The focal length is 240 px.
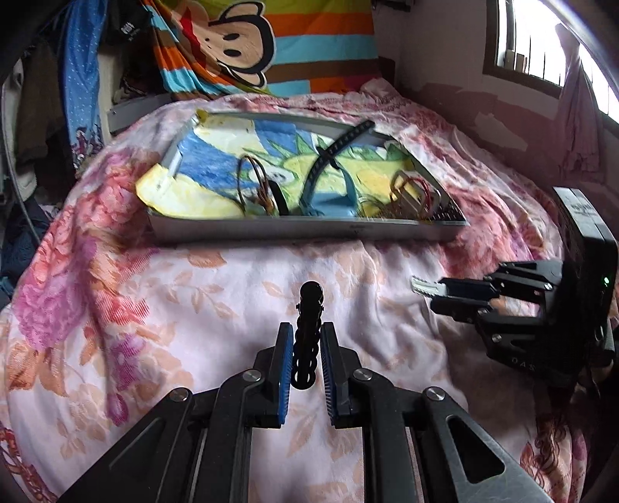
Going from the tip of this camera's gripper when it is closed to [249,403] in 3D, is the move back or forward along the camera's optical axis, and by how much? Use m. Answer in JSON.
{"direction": "back", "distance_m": 0.064}

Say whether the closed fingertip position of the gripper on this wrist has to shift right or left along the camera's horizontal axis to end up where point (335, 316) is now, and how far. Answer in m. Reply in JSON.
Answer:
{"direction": "right", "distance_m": 0.021}

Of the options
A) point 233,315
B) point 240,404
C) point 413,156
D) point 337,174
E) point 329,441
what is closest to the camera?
point 240,404

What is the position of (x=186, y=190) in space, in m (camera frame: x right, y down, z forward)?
(-0.117, -0.078, 0.203)

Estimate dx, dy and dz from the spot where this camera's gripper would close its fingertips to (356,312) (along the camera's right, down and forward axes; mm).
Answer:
(38, -4, 40)

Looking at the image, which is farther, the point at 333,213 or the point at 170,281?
the point at 333,213

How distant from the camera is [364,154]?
35.2 centimetres

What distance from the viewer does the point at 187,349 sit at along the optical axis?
0.409 feet

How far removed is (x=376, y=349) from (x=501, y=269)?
0.468 feet

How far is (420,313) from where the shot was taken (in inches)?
7.15

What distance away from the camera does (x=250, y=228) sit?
183mm

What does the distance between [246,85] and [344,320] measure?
146.5cm

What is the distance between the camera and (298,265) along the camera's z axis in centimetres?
18.8

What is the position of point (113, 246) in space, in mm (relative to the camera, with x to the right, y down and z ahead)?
(-178, -22, 167)

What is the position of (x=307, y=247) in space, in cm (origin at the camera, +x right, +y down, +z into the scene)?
(0.1, -1.9, 20.4)

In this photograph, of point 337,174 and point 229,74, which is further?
point 229,74

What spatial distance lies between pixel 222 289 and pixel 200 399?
0.318ft

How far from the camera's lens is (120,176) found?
24.4 cm

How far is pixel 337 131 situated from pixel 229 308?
35.6cm

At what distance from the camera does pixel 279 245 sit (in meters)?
0.201

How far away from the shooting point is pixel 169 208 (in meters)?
0.173

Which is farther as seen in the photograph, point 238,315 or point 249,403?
point 238,315

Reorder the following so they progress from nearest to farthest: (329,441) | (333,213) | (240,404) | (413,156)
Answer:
(240,404), (329,441), (333,213), (413,156)

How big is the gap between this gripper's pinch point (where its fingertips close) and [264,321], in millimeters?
32

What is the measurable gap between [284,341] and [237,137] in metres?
0.330

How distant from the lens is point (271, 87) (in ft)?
3.765

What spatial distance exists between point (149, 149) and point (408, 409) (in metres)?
0.417
